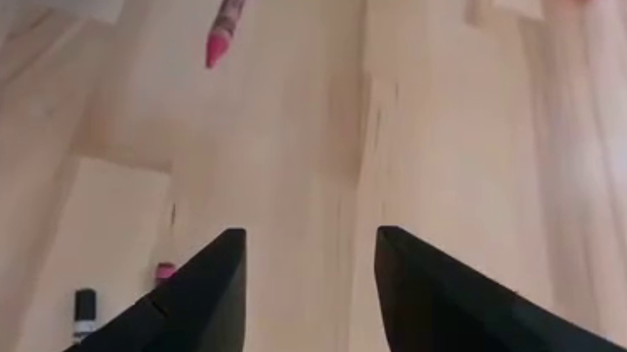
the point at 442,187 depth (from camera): 298 mm
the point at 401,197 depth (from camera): 286 mm
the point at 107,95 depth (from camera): 255 mm
